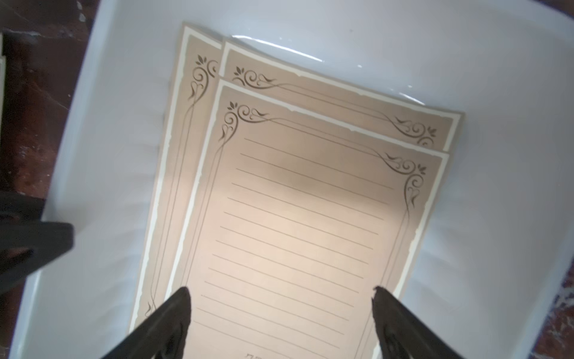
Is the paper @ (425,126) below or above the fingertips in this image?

The paper @ (425,126) appears above the fingertips in the image.

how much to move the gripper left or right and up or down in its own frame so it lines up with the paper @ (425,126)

The alignment correction needed for the paper @ (425,126) in the end effector's frame is 0.108 meters right and 0.054 meters up.

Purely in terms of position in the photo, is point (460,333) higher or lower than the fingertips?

Point (460,333) is lower in the photo.

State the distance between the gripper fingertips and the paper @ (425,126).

The gap between the jaw tips and the paper @ (425,126) is about 0.152 meters.

